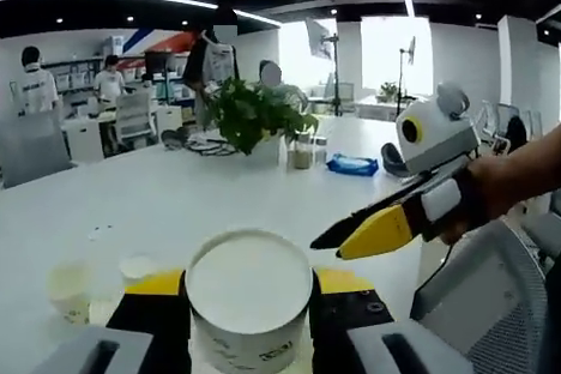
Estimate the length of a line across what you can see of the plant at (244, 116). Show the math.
Real span ≈ 27.4 cm
Endpoints: (219, 129), (289, 94)
Span in pixels = √((289 − 219)² + (129 − 94)²) = 78 px
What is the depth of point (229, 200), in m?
0.655
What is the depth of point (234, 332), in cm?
7.2
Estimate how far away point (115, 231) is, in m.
0.496
